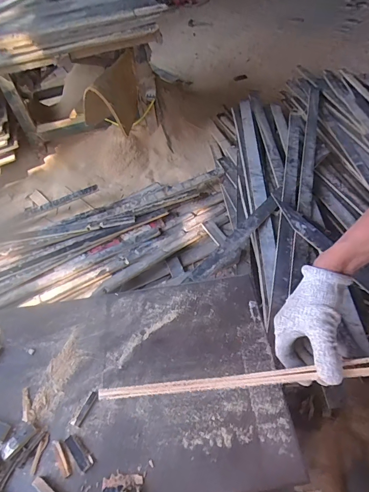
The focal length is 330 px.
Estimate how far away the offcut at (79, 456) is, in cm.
55.8
